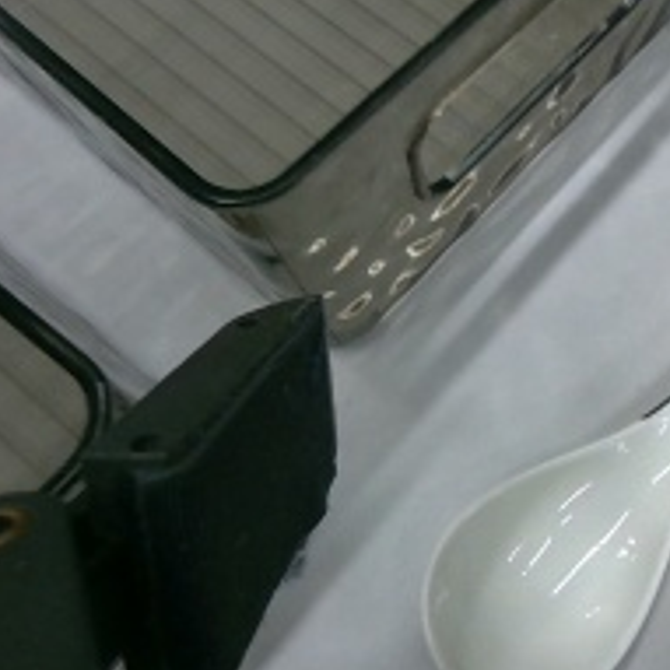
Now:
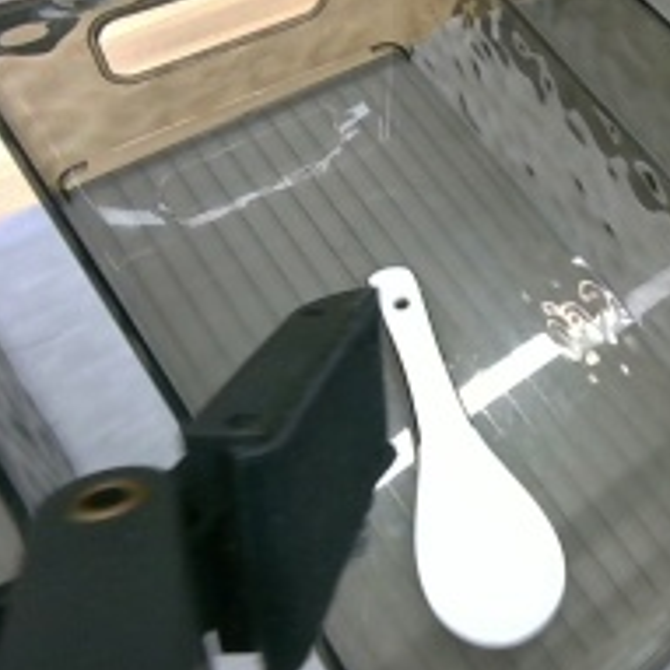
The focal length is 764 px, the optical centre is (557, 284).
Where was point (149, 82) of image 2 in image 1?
out of view
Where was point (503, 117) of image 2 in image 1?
out of view
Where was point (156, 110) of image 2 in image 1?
out of view
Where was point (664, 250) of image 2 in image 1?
out of view
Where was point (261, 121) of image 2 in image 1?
out of view
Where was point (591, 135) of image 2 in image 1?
out of view
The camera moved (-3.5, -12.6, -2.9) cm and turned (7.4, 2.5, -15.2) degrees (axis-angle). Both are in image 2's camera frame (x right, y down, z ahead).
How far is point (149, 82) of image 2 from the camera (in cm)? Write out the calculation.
Same point in image 1: out of view, so can't triangulate
Estimated depth ≈ 27.0 cm
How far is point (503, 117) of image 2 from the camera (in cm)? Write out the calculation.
Same point in image 1: out of view, so can't triangulate
Estimated depth ≈ 30.1 cm
